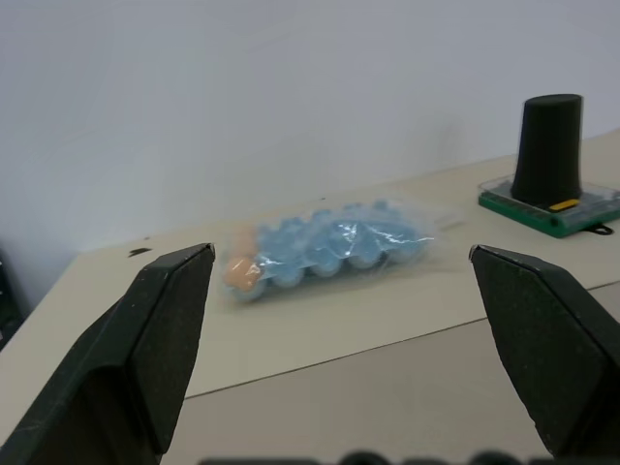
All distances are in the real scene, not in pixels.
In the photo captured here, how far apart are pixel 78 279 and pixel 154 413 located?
59.0 centimetres

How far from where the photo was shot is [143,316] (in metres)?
0.065

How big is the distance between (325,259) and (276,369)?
136 millimetres

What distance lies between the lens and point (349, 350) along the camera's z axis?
338 millimetres

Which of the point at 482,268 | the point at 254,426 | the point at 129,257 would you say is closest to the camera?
the point at 482,268

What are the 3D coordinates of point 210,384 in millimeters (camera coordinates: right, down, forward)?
(-84, 132, 328)

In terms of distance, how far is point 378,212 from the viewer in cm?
49.3

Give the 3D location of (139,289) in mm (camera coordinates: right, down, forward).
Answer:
(-32, 11, 72)

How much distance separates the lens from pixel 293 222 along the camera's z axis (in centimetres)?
51.2

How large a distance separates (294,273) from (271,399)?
0.473 ft

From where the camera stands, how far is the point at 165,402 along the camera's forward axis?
0.070 metres

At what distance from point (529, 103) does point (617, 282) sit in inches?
9.16

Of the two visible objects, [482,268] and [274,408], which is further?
[274,408]

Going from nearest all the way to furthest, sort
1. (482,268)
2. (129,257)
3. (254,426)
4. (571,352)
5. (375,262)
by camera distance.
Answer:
1. (571,352)
2. (482,268)
3. (254,426)
4. (375,262)
5. (129,257)

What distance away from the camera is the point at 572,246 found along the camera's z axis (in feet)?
1.393

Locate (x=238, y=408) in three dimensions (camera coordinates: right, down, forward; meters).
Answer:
(-0.054, 0.140, 0.299)

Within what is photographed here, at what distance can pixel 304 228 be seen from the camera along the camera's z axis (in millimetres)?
481

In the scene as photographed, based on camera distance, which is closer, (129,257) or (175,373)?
(175,373)

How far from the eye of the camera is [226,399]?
0.310 m

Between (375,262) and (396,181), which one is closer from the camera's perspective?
(375,262)

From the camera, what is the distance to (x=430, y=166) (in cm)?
69.4

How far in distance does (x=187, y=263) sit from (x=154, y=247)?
1.904 feet

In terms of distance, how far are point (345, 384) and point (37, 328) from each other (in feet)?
1.276
